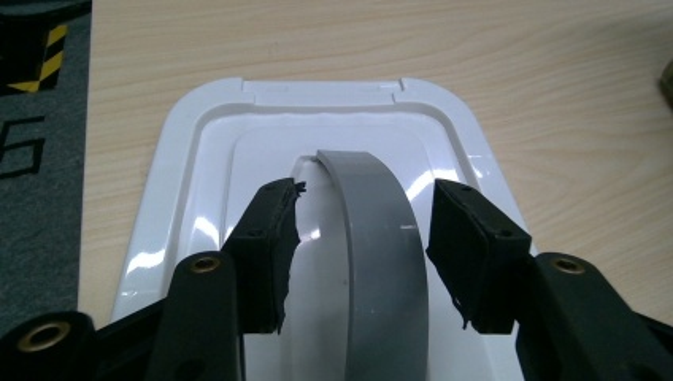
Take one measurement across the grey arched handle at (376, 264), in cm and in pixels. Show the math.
Real size ≈ 2.1 cm
Endpoints: (350, 268), (422, 259)
Size in the image = sqrt((422 - 350)^2 + (268 - 259)^2) = 73 px
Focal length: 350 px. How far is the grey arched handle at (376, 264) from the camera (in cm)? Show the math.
Distance from the camera = focal length * real size / size in the image = 350 * 2.1 / 73 = 10.1 cm
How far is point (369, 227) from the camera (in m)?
0.108
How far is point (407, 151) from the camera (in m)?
0.186
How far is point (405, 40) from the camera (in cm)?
24.9
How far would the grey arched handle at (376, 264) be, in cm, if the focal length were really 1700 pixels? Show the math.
Distance from the camera = focal length * real size / size in the image = 1700 * 2.1 / 73 = 48.9 cm
